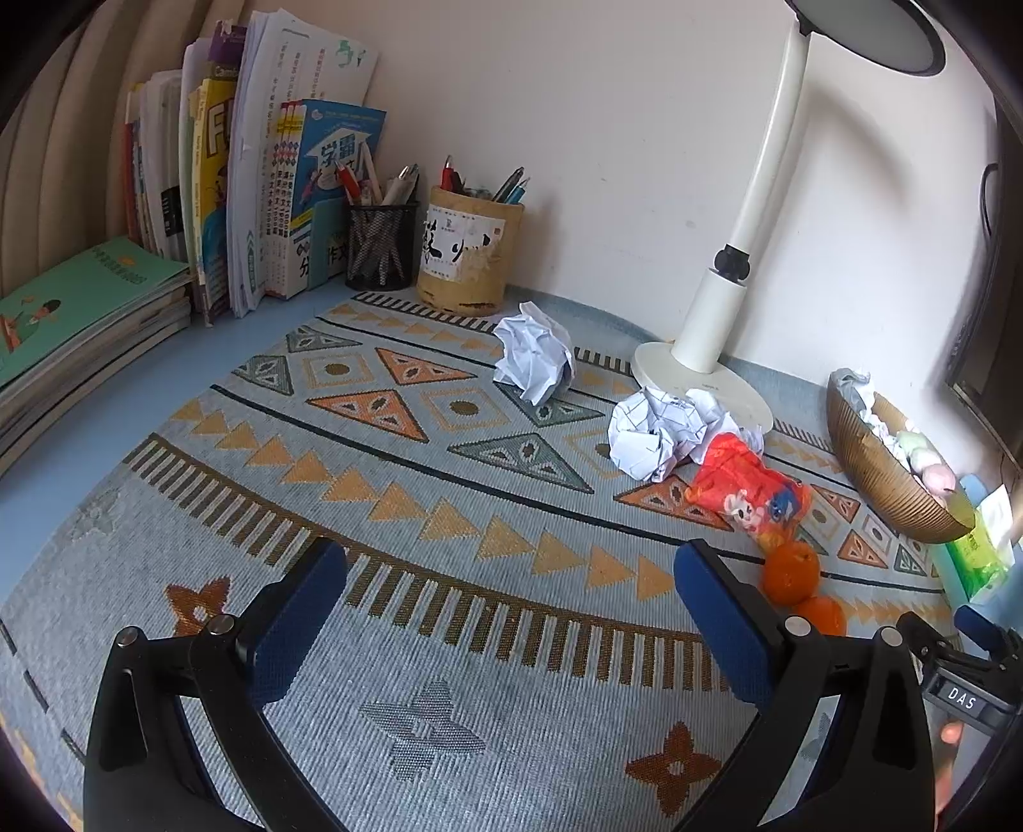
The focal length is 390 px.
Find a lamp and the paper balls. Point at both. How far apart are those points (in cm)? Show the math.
Lamp: pixel (717, 320), depth ≈ 33.1 cm
Paper balls: pixel (536, 359), depth ≈ 25.6 cm
Gap in the image plane ≈ 19.2 cm
Depth gap = 33.1 − 25.6 = 7.5 cm
Distance = √(gap in the image plane² + depth gap²) = √(19.2² + 7.5²) = 20.6 cm
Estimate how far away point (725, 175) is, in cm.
31.0
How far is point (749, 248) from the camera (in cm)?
29.5
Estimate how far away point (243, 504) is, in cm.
16.0
